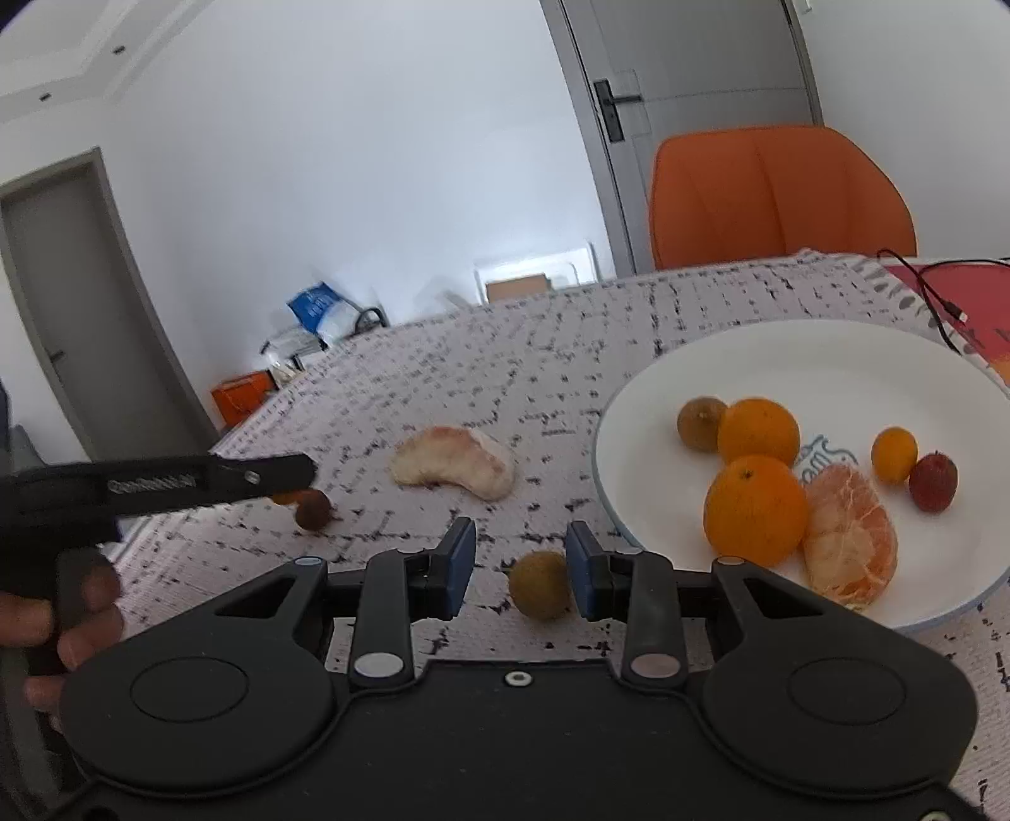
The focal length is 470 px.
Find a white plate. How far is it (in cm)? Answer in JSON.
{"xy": [850, 380], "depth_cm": 21.0}
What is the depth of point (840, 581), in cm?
12.0
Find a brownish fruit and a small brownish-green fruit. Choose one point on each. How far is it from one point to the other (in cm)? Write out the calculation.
Brownish fruit: at (699, 417), depth: about 21.1 cm
Small brownish-green fruit: at (538, 580), depth: about 16.3 cm
Difference across the image: about 9.7 cm
Depth difference = 21.1 - 16.3 = 4.8 cm
Distance = sqrt(difference across the image^2 + depth difference^2) = sqrt(9.7^2 + 4.8^2) = 10.8 cm
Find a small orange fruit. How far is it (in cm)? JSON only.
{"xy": [755, 503], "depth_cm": 14.4}
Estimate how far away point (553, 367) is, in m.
0.353
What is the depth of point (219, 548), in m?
0.271
